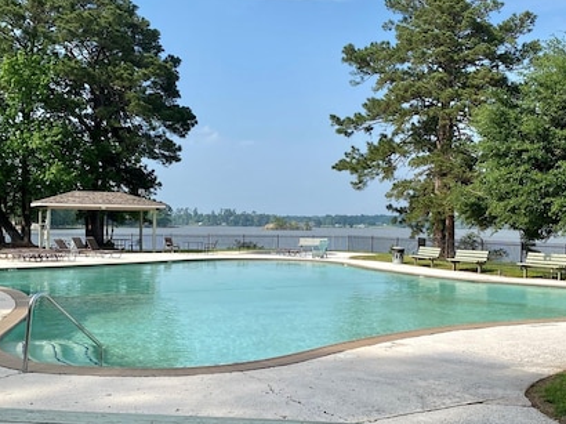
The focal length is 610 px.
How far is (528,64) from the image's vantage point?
24478 mm

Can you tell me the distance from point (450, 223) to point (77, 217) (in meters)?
22.7

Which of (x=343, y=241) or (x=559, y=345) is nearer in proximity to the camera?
(x=559, y=345)

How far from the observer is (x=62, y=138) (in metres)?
31.1

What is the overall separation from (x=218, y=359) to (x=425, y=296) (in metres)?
8.27

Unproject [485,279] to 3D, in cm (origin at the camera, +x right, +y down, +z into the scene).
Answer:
(604, 202, 1792)

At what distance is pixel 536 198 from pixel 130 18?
26.2 metres

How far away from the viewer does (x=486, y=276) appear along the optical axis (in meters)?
18.4

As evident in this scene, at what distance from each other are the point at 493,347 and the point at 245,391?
3911 millimetres

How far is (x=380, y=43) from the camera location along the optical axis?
89.3 ft

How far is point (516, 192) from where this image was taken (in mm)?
18821

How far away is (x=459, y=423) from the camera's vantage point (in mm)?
4641

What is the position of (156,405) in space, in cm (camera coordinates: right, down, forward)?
(-103, 158, 498)

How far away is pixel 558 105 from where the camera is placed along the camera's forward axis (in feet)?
61.3

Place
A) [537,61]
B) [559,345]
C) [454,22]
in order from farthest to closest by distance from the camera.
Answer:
[454,22], [537,61], [559,345]

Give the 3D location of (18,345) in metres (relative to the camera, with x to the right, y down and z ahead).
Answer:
(-3.68, 1.87, 8.54)

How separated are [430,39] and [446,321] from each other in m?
16.9

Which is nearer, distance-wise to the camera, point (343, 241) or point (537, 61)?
point (537, 61)

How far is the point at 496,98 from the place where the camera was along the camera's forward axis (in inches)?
831

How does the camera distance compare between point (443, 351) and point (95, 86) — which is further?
point (95, 86)

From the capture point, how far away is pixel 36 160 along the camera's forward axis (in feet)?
103

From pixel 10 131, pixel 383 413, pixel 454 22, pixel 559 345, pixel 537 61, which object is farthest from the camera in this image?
pixel 10 131

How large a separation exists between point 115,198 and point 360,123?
462 inches
